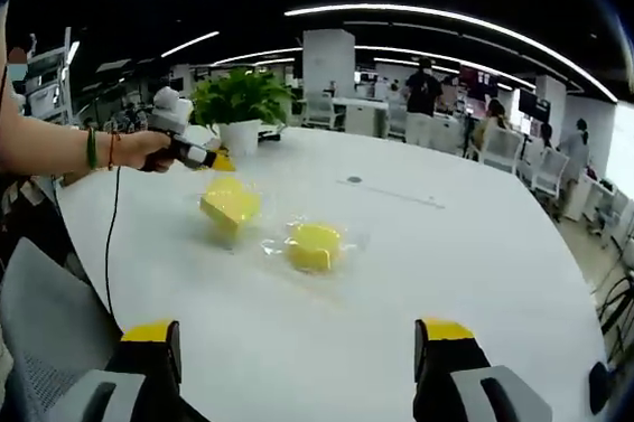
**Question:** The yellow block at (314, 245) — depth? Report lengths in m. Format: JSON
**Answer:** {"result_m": 0.335}

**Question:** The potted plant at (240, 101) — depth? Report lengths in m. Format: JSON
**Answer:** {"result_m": 0.654}

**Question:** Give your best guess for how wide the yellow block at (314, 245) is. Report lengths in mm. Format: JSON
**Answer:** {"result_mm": 73}

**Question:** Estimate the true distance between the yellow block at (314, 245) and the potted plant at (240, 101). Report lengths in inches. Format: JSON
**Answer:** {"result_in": 21.8}

